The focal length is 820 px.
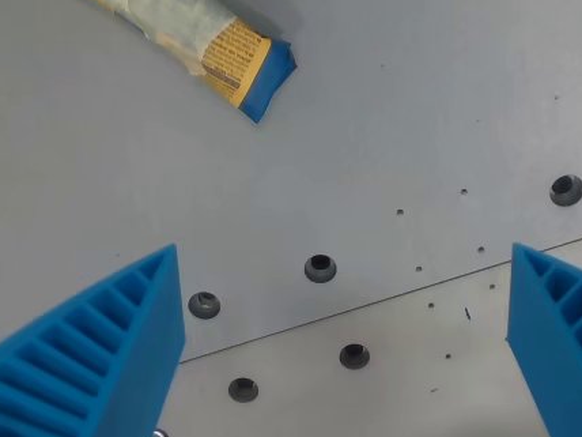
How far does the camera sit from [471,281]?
18.06 inches

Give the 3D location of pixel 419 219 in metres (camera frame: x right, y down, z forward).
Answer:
(0.070, 0.001, 0.446)

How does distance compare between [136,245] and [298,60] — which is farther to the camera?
[136,245]

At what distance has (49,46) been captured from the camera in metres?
0.419

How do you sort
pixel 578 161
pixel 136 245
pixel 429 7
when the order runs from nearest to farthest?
pixel 429 7 → pixel 578 161 → pixel 136 245

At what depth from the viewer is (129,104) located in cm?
42.8

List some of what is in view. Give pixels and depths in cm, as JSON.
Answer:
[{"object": "bag", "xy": [161, 6], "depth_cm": 37.8}]

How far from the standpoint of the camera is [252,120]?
429 mm

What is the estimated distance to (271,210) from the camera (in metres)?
0.448

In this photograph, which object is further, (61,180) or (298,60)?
(61,180)

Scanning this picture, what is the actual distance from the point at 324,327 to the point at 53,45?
20.7 centimetres

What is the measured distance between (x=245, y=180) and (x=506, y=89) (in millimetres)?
144

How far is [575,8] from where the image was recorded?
0.401 metres

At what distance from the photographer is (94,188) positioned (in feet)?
1.466

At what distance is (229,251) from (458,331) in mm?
141

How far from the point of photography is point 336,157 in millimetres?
435

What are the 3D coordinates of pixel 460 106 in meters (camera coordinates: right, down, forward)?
(0.087, -0.057, 0.422)

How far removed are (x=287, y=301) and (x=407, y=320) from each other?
2.76 inches
